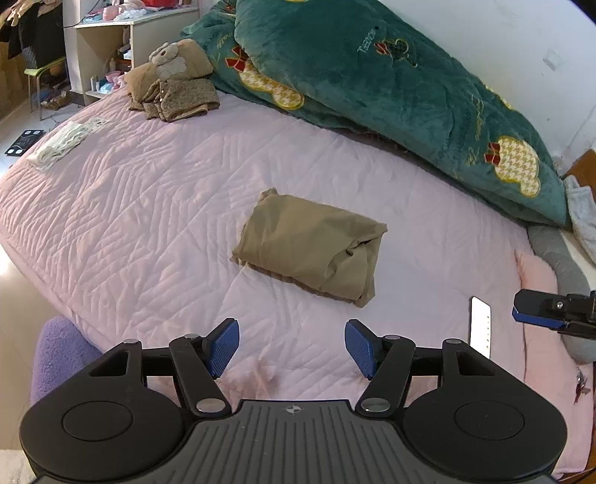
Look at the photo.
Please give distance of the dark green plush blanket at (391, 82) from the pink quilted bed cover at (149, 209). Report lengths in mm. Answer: 700 millimetres
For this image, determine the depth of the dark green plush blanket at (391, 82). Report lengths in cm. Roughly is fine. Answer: 65 centimetres
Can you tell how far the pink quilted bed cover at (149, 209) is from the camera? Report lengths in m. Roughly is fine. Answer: 0.49 metres
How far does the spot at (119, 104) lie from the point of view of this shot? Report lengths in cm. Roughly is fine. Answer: 64 centimetres
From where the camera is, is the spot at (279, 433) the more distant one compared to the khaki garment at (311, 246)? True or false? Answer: false
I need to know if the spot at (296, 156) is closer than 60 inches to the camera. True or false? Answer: true
